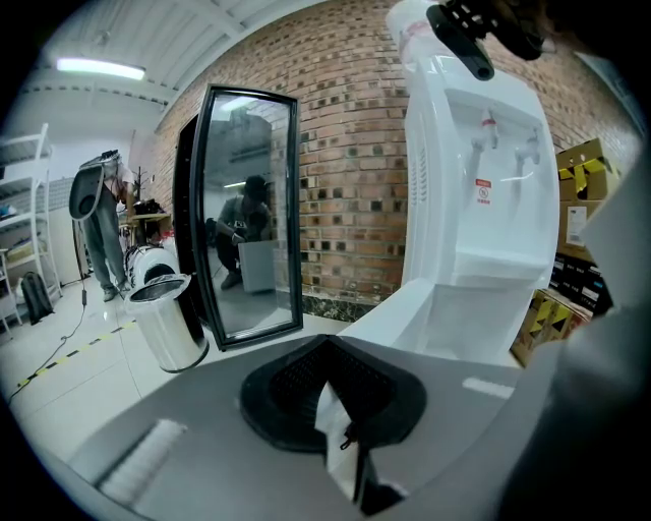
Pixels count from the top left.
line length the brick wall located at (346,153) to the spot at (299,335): 84.5 centimetres
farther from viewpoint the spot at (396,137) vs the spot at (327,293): The spot at (327,293)
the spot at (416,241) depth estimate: 33.8 centimetres
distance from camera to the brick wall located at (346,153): 59.2 centimetres
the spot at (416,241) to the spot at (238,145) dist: 64.9 centimetres
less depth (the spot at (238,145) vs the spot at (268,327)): The spot at (238,145)
